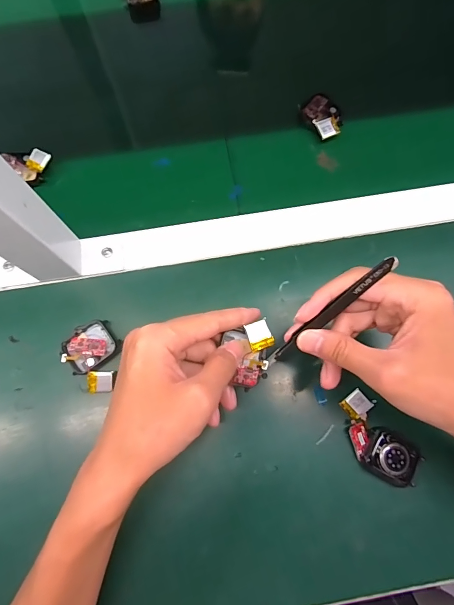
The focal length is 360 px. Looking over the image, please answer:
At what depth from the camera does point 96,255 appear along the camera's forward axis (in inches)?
13.69

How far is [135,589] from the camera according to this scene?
27.6cm

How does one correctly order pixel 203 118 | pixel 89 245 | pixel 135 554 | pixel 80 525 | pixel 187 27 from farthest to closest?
pixel 203 118
pixel 187 27
pixel 89 245
pixel 135 554
pixel 80 525

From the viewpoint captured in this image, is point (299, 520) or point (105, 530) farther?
point (299, 520)

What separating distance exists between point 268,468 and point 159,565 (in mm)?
114

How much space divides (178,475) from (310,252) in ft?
0.769

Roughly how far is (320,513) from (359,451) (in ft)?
0.196

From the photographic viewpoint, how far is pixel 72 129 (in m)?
0.807

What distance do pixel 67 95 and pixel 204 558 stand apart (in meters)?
0.861

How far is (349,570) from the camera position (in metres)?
0.288

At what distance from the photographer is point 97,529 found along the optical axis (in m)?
0.207

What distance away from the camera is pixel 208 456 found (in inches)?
11.96

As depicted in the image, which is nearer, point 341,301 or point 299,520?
point 341,301

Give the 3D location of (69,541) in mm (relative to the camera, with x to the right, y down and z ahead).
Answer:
(-92, 139, 208)

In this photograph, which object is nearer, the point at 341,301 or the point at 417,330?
the point at 417,330

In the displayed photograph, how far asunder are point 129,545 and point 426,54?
1318 mm

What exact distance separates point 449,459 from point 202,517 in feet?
0.692

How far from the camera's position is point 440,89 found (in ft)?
3.409

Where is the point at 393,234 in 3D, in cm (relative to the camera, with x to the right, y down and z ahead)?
(16.4, -6.7, 35.2)

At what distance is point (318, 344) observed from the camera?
0.814 feet

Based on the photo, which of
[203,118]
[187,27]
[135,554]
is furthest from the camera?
[203,118]

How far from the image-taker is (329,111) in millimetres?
384

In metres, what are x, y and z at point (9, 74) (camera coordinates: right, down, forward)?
(-0.420, -0.440, 0.688)
